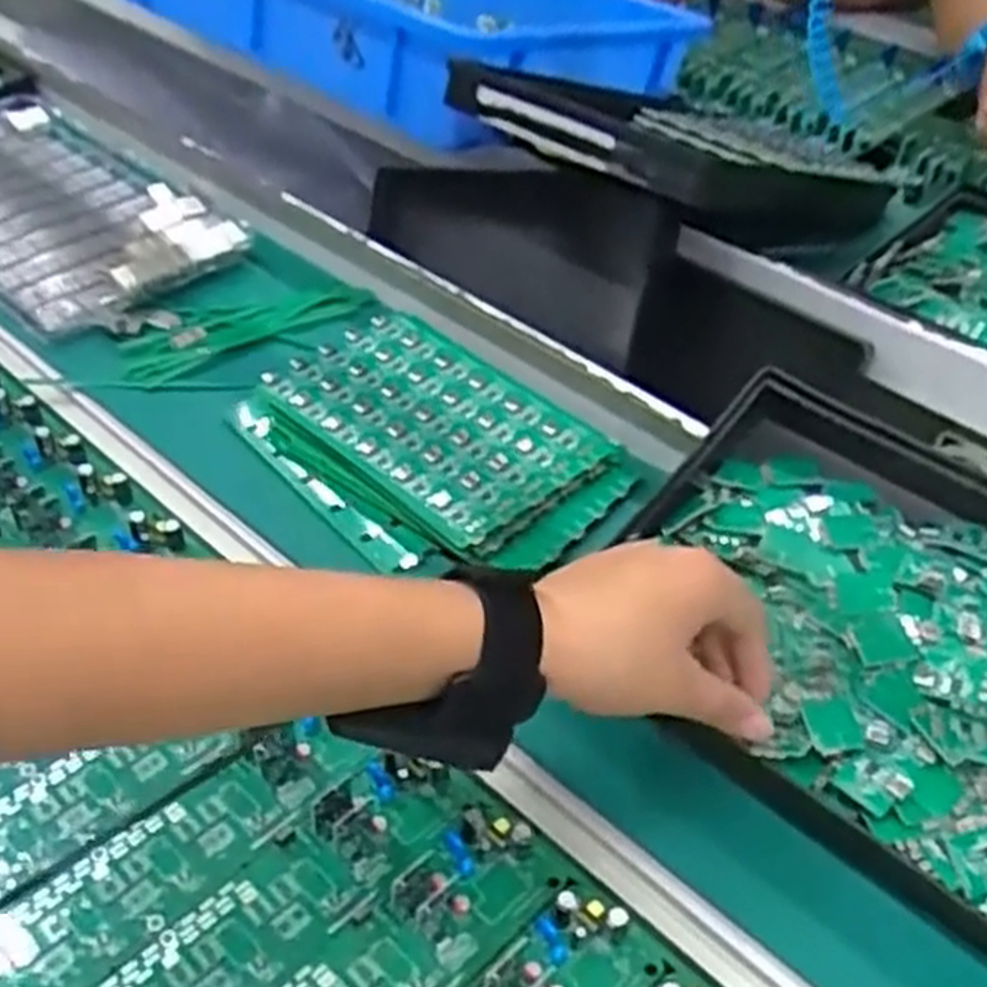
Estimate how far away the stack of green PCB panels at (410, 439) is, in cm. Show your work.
Endpoints: (267, 370), (563, 554)
Physical span ≈ 18.6 cm
Apparent span = sqrt((563 - 267)^2 + (554 - 370)^2) = 349 px
Focal length ≈ 1050 px
Depth = focal length * physical span / apparent span = 1050 * 18.6 / 349 = 56.0 cm
